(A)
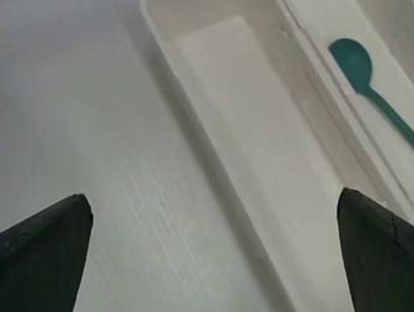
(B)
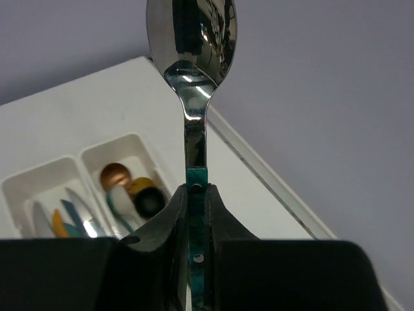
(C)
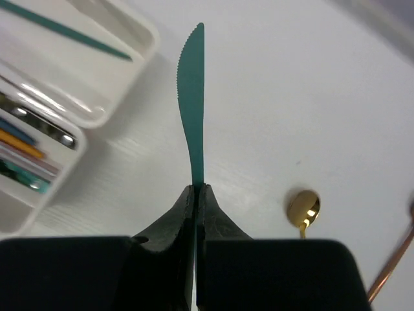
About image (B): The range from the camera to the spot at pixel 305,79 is 35 cm.
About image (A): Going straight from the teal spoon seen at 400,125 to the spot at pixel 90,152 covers 24 cm.
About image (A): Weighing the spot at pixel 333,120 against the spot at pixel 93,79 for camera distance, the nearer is the spot at pixel 333,120.
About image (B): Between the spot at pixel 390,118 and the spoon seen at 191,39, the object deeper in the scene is the spot at pixel 390,118.
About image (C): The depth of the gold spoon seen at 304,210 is 28 cm.
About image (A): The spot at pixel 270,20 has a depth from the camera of 37 cm.
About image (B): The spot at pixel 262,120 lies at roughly 45 cm from the camera.
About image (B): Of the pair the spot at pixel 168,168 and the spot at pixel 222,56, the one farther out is the spot at pixel 168,168.
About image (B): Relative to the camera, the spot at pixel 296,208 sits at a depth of 47 cm.
